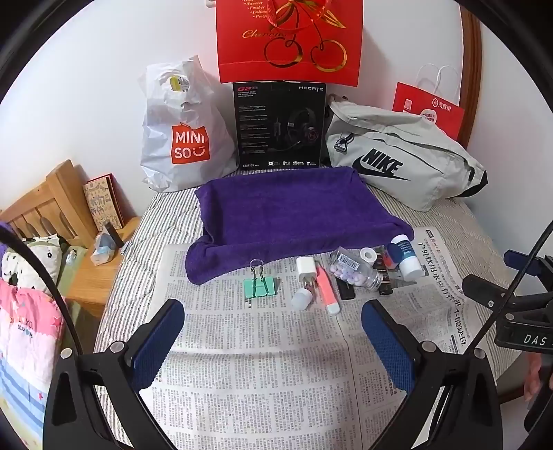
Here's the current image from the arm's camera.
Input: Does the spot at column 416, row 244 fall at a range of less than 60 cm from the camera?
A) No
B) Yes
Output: B
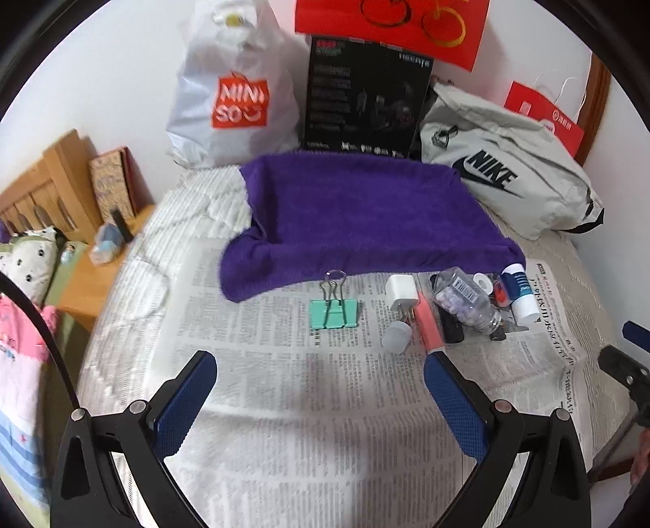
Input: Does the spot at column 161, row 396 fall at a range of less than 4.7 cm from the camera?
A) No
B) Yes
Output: A
